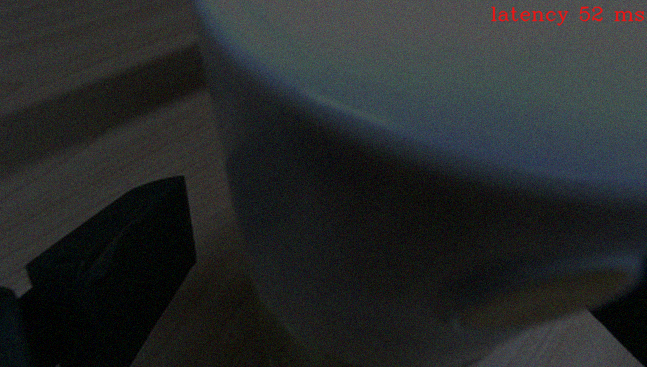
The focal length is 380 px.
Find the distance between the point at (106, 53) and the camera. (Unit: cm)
Approx. 21.1 cm
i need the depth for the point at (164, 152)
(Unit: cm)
Approx. 17.4 cm
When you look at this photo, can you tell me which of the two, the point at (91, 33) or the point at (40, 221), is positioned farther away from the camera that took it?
The point at (91, 33)
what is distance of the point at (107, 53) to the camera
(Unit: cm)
Approx. 21.1 cm
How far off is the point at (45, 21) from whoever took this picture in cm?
Approx. 22.5 cm
